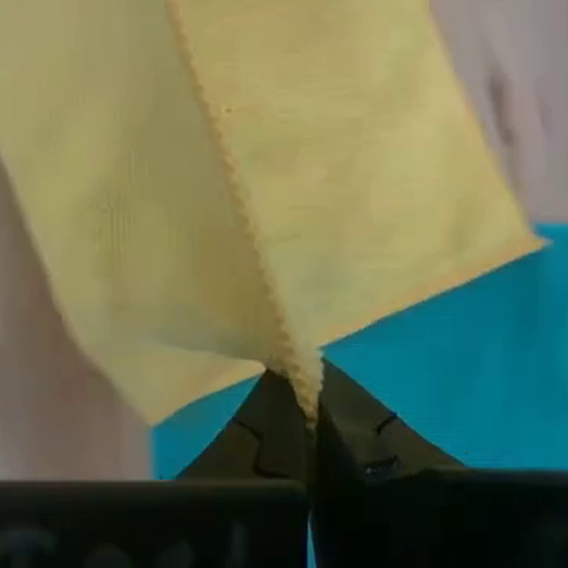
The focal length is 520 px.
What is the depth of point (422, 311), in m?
0.204
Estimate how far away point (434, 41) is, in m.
0.211
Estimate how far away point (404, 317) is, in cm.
20.3
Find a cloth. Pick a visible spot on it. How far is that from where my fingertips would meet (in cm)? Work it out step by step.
Where the fingertips would meet: pixel (290, 375), depth ~ 10.9 cm
Cloth: pixel (264, 196), depth ~ 19.4 cm
Forward = object depth - fingertip depth = 19.4 - 10.9 = 8.5 cm
Right of the fingertips ~ -0.2 cm
Down from the fingertips ~ -5.3 cm
Straight-line distance = sqrt(forward**2 + right**2 + down**2) = sqrt(8.5**2 + (-0.2)**2 + (-5.3)**2) = 10.0 cm
